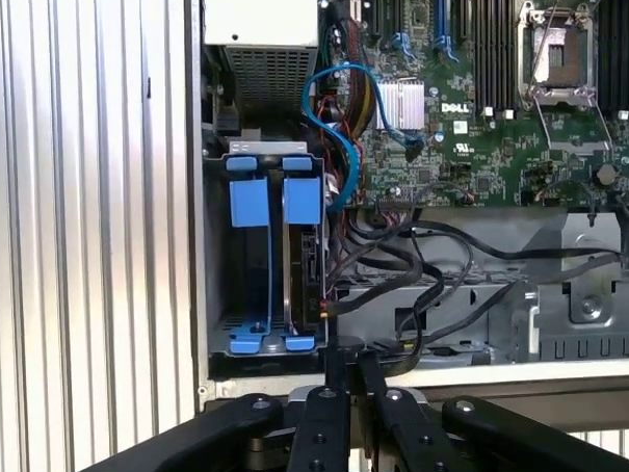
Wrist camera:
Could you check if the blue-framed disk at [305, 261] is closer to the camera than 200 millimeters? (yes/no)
no
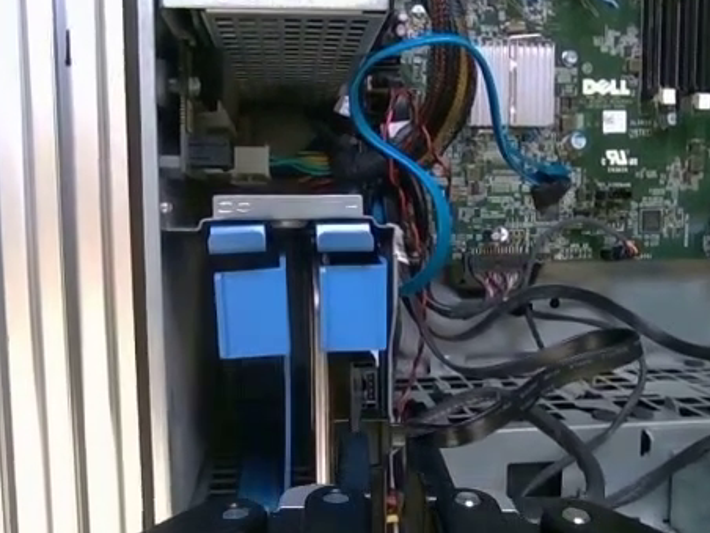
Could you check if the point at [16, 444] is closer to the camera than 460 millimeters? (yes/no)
yes
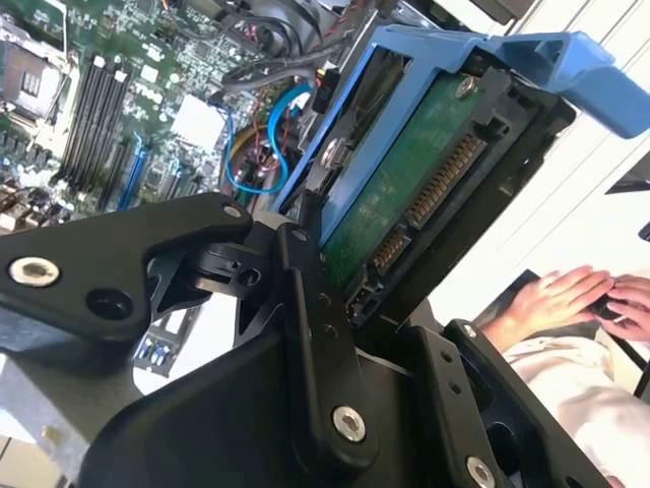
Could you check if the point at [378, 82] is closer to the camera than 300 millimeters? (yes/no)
yes
